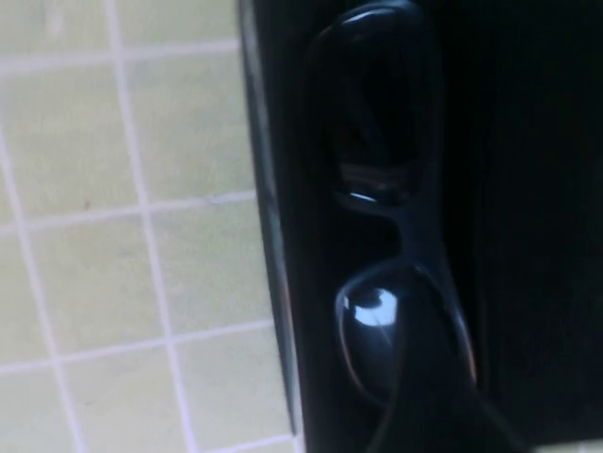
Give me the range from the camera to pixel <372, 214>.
The depth is 15.8 centimetres.
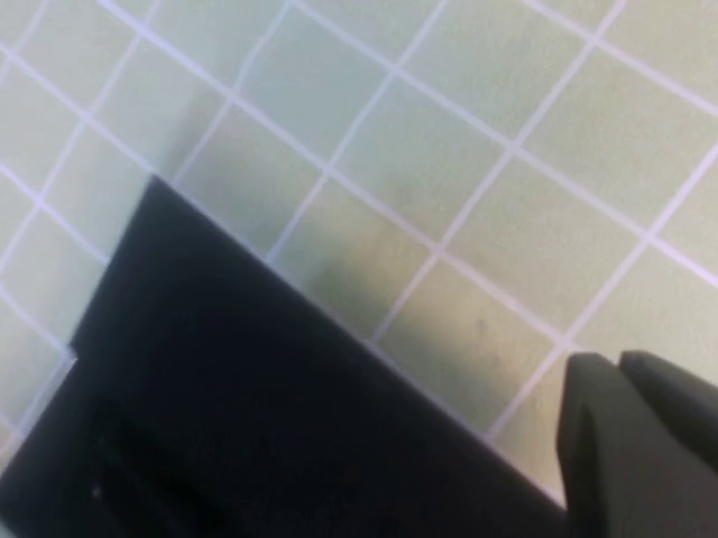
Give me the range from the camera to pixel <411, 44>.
The depth is 23.1 centimetres.
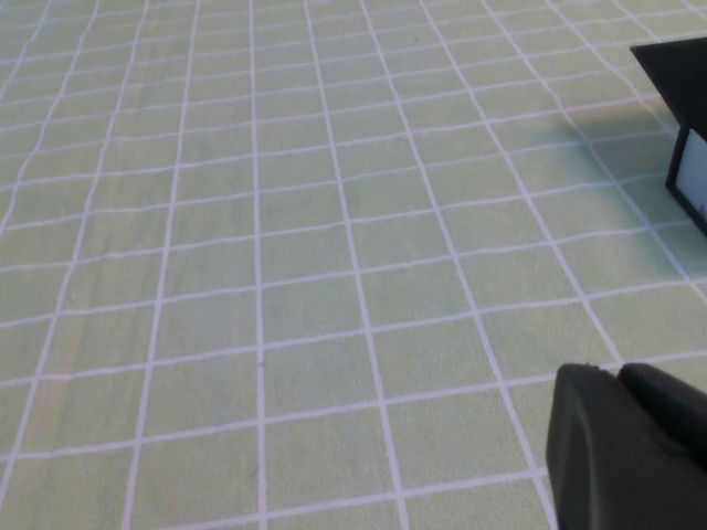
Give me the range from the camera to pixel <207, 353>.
The depth is 29.2 centimetres.
